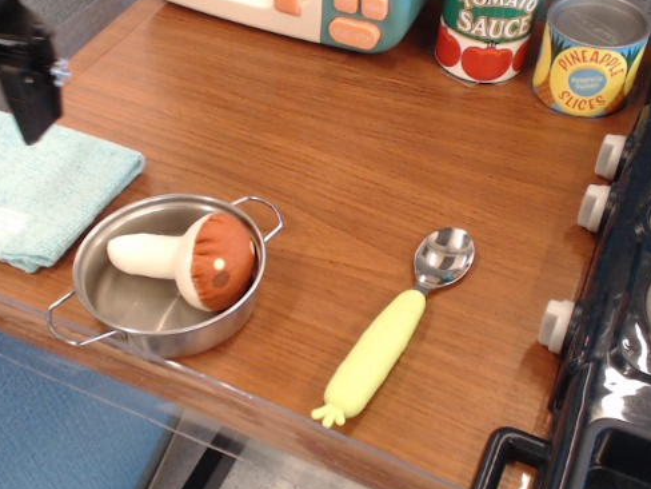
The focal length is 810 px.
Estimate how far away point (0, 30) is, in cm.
37.2
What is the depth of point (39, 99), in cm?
40.9
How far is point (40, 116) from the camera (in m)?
0.414
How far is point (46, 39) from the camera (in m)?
0.370
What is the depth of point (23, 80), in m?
0.380
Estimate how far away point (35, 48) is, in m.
0.382
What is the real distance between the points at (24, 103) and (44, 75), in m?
0.018
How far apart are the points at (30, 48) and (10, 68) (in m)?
0.013
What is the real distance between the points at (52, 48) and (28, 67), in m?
0.019
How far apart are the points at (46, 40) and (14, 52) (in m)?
0.021
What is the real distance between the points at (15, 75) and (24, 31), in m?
0.021
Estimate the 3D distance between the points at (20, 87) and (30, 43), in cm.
2.3
